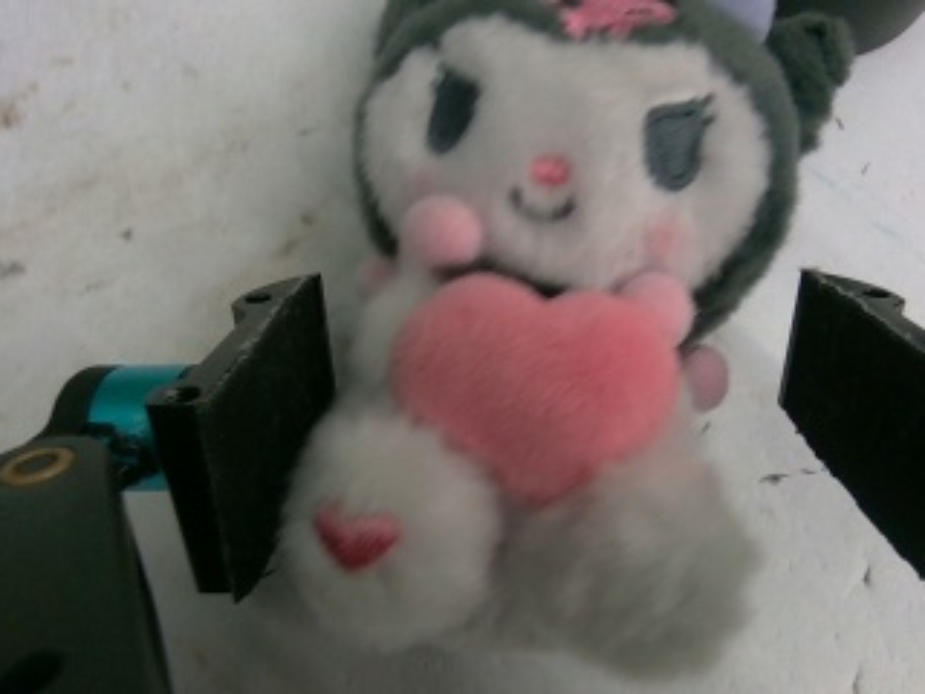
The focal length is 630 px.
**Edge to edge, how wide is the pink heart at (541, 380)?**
2.5cm

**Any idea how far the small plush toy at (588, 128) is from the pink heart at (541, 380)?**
3.2cm

